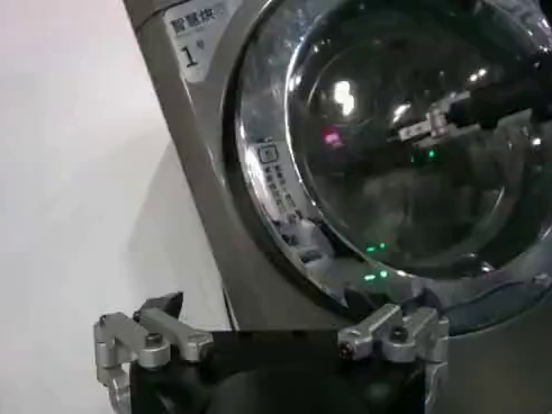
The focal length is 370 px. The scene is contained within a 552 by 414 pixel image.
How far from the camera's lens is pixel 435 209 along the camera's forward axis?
550 mm

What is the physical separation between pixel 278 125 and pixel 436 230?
27.1 centimetres

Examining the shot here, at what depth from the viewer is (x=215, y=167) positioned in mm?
486

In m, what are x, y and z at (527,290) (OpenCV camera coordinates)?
(0.329, 0.110, 0.511)

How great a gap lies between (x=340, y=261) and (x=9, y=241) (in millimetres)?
1214

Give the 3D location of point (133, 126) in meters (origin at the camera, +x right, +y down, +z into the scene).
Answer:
(-0.514, -0.289, 1.294)

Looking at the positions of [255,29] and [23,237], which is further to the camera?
[23,237]

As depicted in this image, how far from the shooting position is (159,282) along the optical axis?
1.219 meters

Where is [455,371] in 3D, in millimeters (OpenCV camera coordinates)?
(226, 208, 485)

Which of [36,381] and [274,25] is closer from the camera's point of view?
[274,25]

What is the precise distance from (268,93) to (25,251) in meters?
1.127

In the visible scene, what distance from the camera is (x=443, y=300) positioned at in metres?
0.490

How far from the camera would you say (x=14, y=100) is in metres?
1.253

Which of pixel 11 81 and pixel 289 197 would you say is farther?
pixel 11 81

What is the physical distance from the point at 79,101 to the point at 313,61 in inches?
42.93

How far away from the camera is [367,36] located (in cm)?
54.6

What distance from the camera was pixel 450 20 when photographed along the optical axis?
54.4 cm

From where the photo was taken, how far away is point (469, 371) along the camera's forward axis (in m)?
0.489

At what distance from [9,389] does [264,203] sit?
1.217m

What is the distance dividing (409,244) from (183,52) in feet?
1.357

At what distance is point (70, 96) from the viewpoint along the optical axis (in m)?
1.282
